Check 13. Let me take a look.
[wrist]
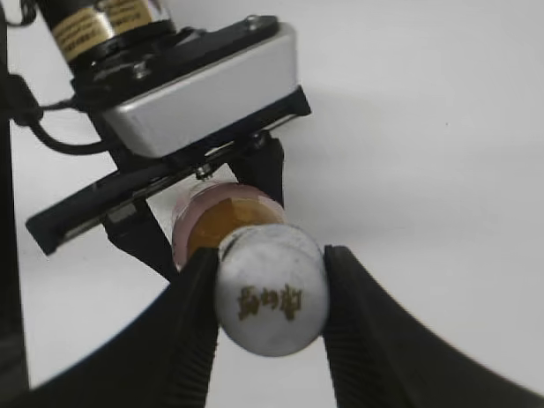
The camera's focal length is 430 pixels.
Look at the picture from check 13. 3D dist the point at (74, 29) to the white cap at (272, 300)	5.7 inches
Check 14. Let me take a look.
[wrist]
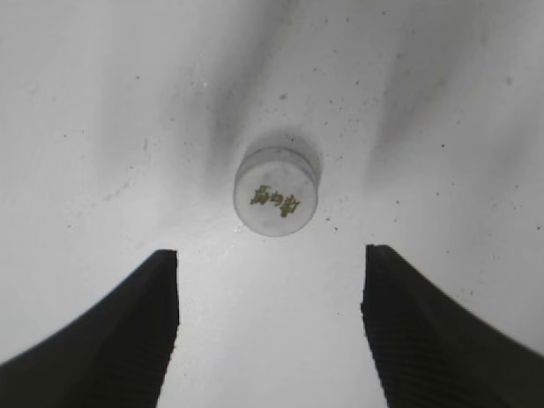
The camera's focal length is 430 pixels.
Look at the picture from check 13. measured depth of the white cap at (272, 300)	3.8 inches
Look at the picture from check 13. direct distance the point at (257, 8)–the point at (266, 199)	9.5 inches
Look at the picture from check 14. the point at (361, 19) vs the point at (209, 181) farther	the point at (209, 181)
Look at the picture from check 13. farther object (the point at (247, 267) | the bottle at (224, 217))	the bottle at (224, 217)
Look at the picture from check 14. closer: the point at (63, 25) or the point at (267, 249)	the point at (63, 25)
